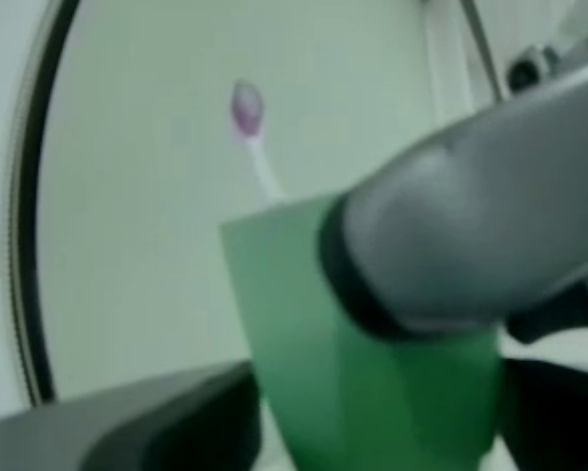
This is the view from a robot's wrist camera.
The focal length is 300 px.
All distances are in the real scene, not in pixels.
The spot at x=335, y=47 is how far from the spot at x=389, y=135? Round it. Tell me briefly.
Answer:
About 34 centimetres.
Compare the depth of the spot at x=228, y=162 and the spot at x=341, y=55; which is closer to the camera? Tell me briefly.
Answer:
Pretty sure it's the spot at x=228, y=162.
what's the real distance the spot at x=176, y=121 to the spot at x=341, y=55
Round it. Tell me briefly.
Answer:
I'd say 52 centimetres.
